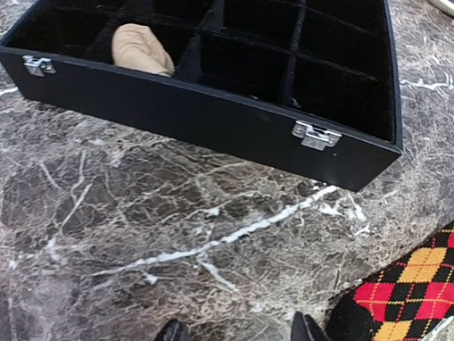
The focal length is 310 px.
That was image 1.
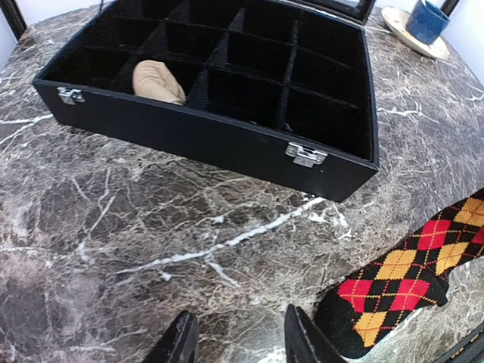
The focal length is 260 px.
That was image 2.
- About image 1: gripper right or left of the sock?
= left
